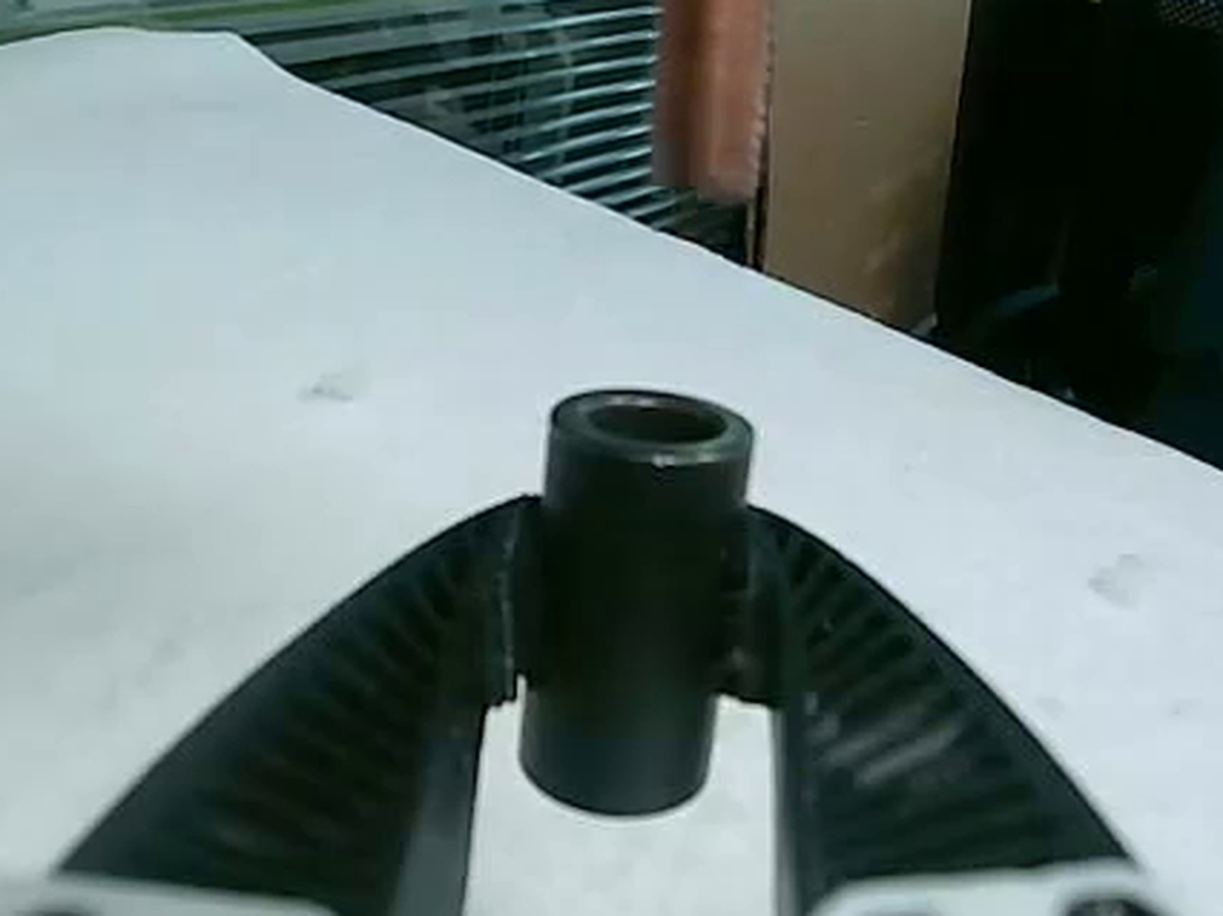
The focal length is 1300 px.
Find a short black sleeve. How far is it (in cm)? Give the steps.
Position in the image: (647, 584)
Edges: (617, 813), (646, 392)
Size in pixels = √((646 − 617)² + (813 − 392)²) = 422 px
Real size ≈ 4.3 cm
Depth = focal length × real size ÷ size in pixels = 1300 × 4.3 ÷ 422 = 13.2 cm
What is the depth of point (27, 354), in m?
0.405
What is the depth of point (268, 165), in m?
0.556
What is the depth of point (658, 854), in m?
0.274
